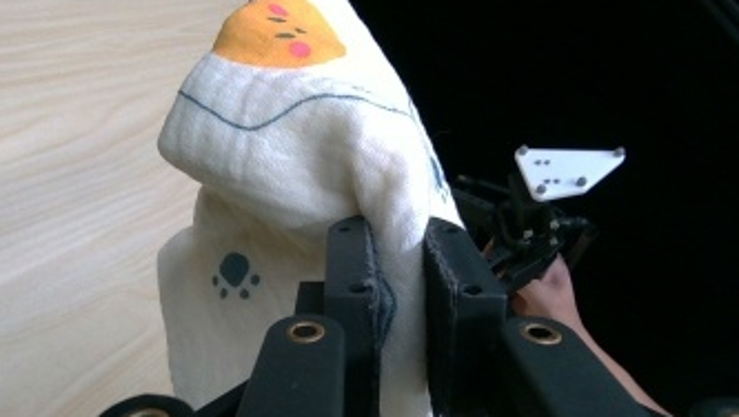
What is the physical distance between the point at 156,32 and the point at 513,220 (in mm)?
340

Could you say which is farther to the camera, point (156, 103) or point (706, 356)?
point (706, 356)

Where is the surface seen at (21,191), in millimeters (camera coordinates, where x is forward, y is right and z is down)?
(259, -194, -9)

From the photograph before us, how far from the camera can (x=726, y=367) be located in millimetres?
1248

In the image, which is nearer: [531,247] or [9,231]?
[9,231]

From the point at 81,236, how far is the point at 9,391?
91 millimetres

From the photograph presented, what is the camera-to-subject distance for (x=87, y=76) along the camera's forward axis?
0.336m

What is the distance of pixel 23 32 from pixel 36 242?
0.549 ft

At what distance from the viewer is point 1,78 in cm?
29.1

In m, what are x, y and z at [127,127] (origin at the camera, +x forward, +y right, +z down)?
(0.334, -0.170, -0.057)

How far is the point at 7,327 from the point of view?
0.718 feet

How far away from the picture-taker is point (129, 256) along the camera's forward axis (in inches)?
11.00

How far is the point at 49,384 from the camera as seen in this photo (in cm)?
21.7

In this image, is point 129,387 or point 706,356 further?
point 706,356

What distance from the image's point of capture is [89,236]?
27.1 centimetres

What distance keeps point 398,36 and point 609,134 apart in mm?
543

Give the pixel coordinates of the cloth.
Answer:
(280, 171)

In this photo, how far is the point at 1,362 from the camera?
0.686 ft
